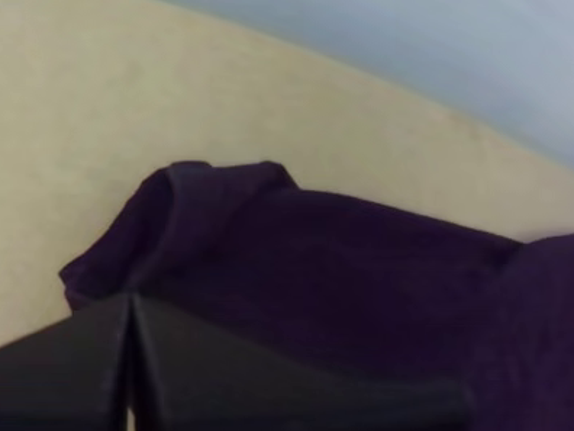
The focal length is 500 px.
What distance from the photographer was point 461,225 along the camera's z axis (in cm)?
37.6

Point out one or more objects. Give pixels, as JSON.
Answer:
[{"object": "t-shirt", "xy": [365, 286]}]

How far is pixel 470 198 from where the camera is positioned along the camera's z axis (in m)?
0.394

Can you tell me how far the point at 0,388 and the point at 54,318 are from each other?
189 mm

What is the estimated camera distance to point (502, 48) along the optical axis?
1.367 ft

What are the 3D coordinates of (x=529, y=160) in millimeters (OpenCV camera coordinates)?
(254, -49, 469)

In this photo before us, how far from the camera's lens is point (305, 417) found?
0.141 ft

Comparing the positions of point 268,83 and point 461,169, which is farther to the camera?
point 461,169

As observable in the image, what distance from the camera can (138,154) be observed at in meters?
0.263

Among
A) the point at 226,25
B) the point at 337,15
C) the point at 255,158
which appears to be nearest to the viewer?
the point at 255,158

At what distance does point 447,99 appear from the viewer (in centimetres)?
47.7

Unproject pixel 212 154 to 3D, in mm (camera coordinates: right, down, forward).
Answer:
(-43, -35, 286)

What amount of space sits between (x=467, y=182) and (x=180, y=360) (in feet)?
1.237

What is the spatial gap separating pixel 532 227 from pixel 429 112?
150 mm

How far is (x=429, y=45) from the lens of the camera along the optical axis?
1.343ft

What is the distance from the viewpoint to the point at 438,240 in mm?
333

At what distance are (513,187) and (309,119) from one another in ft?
0.746

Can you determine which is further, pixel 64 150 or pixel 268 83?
pixel 268 83
